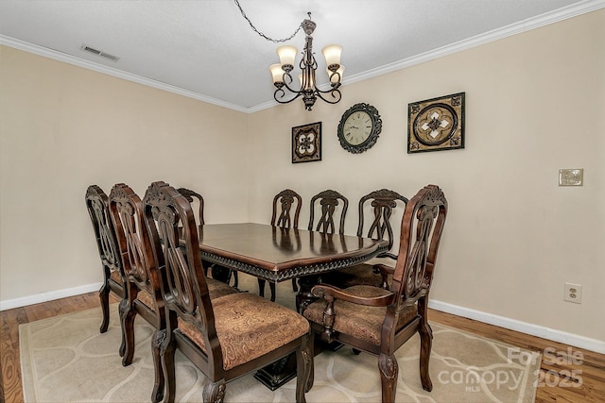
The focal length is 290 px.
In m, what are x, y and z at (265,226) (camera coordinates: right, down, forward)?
(-0.36, 0.24, 2.77)

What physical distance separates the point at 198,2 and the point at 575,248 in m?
3.18

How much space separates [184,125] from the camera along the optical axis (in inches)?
152

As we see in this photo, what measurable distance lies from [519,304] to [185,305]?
2485 mm

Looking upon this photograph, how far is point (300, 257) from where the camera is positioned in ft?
4.61

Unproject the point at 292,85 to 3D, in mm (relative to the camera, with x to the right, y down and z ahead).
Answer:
(-126, -1479, 3697)

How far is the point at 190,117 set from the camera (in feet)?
12.9

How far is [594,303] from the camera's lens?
2.01 meters

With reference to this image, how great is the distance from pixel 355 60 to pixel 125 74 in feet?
8.38

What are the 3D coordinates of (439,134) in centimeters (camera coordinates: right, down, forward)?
(126, -62, 269)

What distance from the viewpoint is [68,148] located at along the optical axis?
2.91 m

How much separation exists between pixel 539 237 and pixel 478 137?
0.92m

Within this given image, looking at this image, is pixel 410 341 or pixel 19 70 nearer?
pixel 410 341

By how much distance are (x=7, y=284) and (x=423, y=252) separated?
3.47 m

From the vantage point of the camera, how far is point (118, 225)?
1.65 meters

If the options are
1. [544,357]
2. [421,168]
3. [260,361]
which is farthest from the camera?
[421,168]

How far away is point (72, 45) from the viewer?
2.68 meters

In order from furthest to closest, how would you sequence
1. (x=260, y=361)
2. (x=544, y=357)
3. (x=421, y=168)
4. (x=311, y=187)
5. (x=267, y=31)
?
(x=311, y=187)
(x=421, y=168)
(x=267, y=31)
(x=544, y=357)
(x=260, y=361)

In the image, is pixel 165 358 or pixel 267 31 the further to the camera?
pixel 267 31

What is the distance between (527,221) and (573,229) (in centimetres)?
27

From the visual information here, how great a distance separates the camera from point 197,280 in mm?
1041

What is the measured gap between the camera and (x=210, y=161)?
4.15 meters

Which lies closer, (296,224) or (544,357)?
(544,357)
